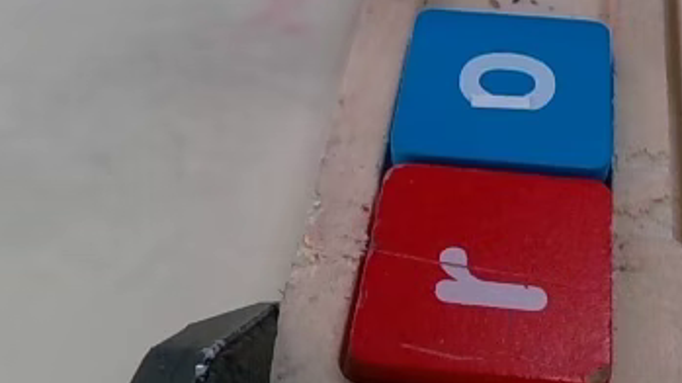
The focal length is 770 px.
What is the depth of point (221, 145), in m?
0.116
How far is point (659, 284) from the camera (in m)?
0.098
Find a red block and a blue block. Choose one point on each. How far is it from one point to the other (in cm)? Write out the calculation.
Red block: at (481, 303), depth: about 9.0 cm
Blue block: at (505, 90), depth: about 10.7 cm
Gap across the image: about 2.9 cm
Depth gap = 10.7 - 9.0 = 1.7 cm
Straight-line distance = sqrt(gap across the image^2 + depth gap^2) = sqrt(2.9^2 + 1.7^2) = 3.4 cm
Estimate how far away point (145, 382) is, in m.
0.076
